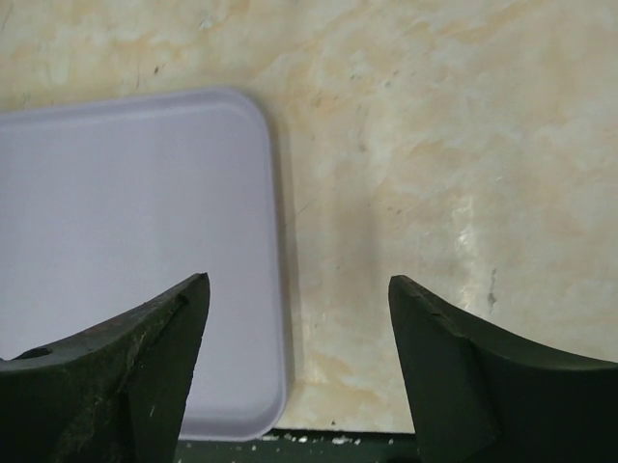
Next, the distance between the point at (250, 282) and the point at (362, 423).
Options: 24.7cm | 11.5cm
11.5cm
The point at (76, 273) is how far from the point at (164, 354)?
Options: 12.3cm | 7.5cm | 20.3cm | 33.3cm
20.3cm
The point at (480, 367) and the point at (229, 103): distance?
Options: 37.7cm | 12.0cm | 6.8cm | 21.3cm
21.3cm
